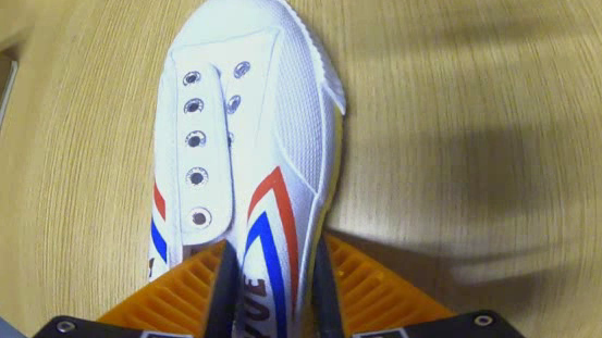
Question: Find a white canvas shoe. Give the pixel, then the depth in centimetres. If it isn't there, say 'NOT_FOUND'.
Answer: [245, 130], 14.9 cm

